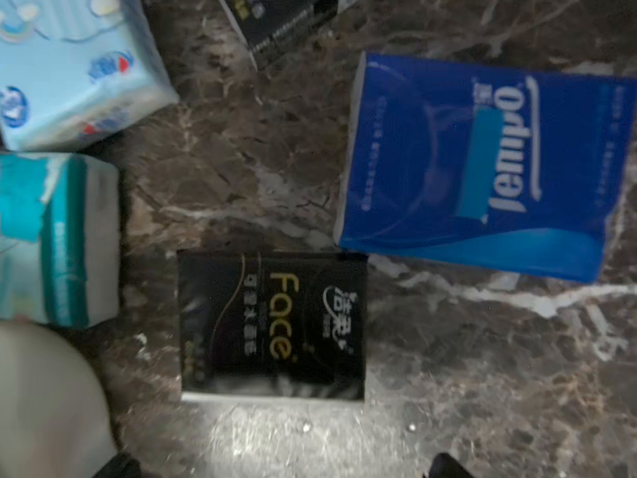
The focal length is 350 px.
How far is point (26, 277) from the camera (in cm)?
11.4
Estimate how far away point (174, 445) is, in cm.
14.8
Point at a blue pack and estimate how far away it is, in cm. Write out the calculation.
Location: (484, 167)
Endpoints: (349, 144), (621, 182)
Size in the image = √((621 − 349)² + (182 − 144)²) = 275 px
Actual size ≈ 7.4 cm
Depth = focal length × actual size ÷ size in the image = 350 × 7.4 ÷ 275 = 9.4 cm
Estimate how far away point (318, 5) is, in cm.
10.7
